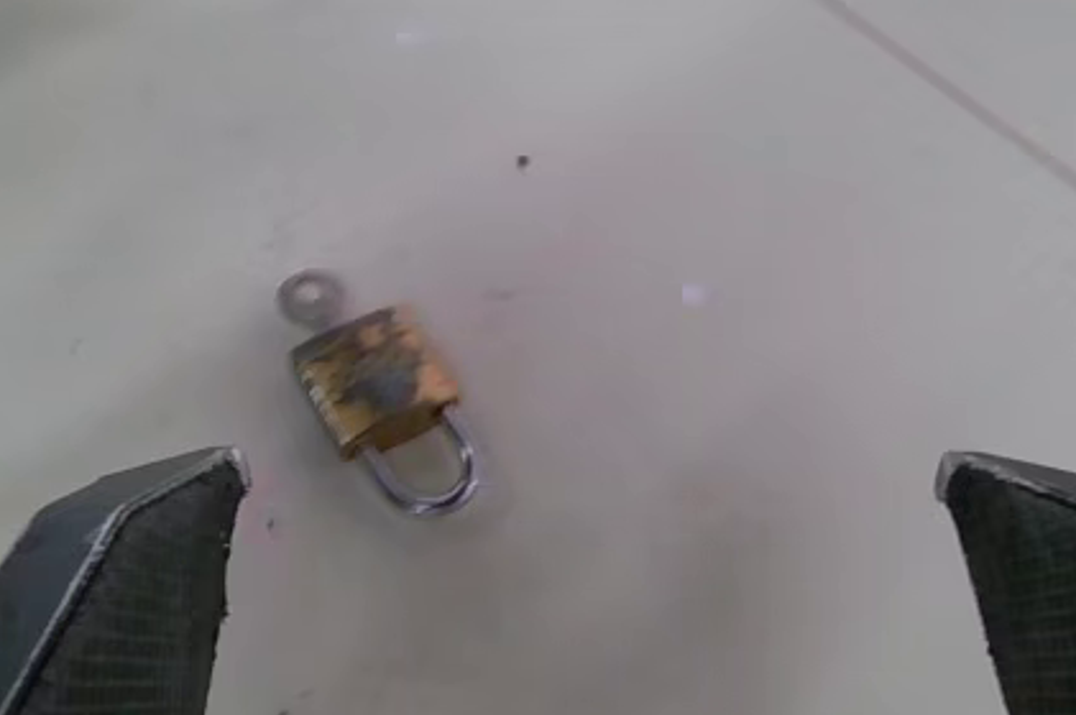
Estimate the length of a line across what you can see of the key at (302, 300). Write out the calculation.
Real size ≈ 1.4 cm
Edge pixels: (277, 300), (343, 300)
Apparent size = 343 − 277 = 66 px
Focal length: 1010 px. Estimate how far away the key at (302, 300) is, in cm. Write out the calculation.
Distance from the camera = focal length × real size ÷ apparent size = 1010 × 1.4 ÷ 66 = 21.4 cm
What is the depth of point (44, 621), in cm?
6.5
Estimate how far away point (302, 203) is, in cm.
22.4
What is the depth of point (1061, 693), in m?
0.080
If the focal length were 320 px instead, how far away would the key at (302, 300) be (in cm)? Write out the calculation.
Distance from the camera = focal length × real size ÷ apparent size = 320 × 1.4 ÷ 66 = 6.8 cm
